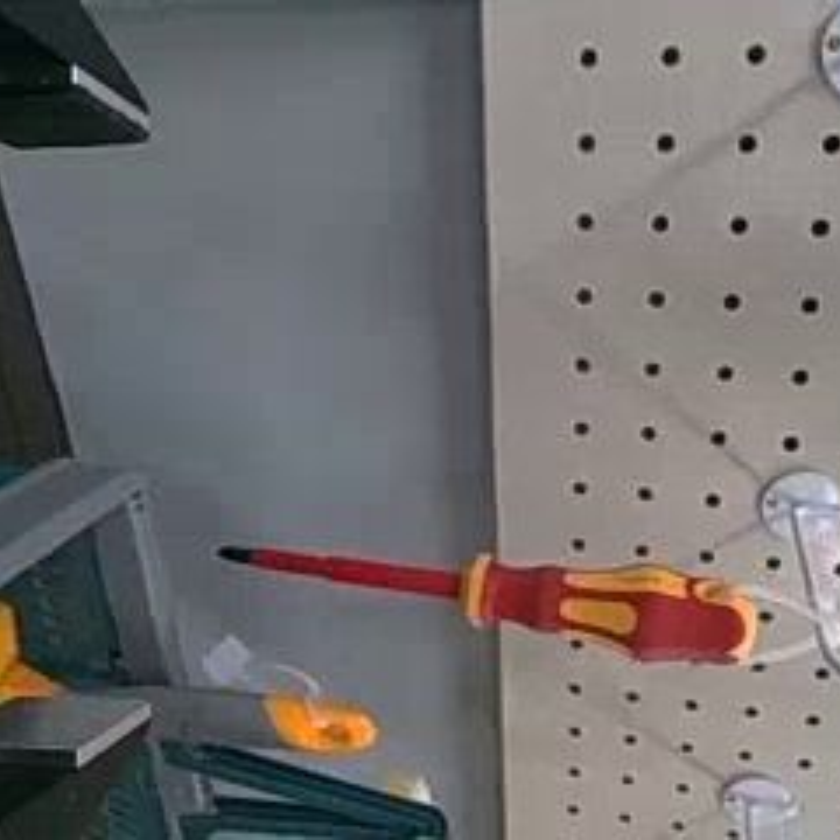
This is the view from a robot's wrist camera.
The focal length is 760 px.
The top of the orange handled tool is 5.0 inches above the work surface.
